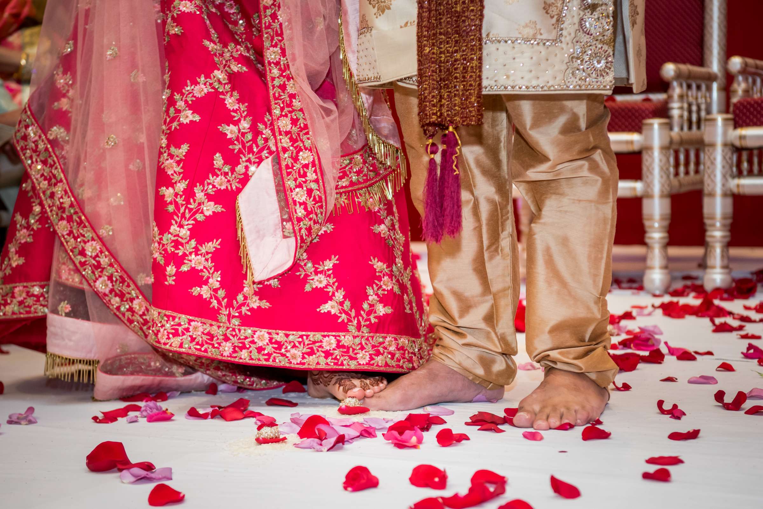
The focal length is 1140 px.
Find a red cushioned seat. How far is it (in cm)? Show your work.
Position in the image: (633, 113)
Endpoints: (609, 119), (667, 106)
Size in the image = √((667 − 609)² + (119 − 106)²) = 59 px
Real size ≈ 17.2 cm
Depth = focal length × real size ÷ size in the image = 1140 × 17.2 ÷ 59 = 332.3 cm
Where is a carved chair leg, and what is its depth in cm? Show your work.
Position in the image: (656, 203)
Endpoints: (656, 118), (656, 293)
Size in the image = 293 − 118 = 175 px
Real size ≈ 46.1 cm
Depth = focal length × real size ÷ size in the image = 1140 × 46.1 ÷ 175 = 300.3 cm
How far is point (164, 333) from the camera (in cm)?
173.8
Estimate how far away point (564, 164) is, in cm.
165.6
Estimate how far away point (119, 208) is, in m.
1.85
